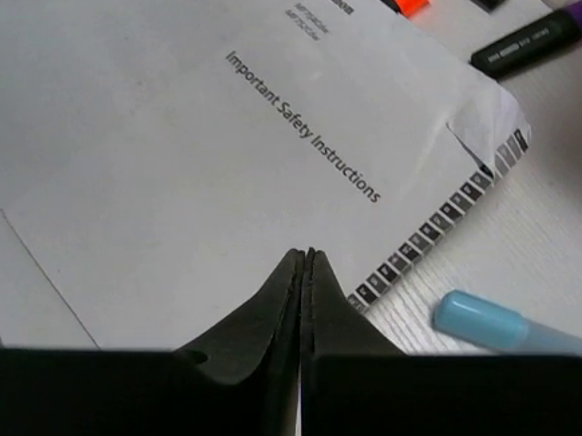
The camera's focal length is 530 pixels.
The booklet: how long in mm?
257 mm
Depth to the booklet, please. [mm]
305 mm
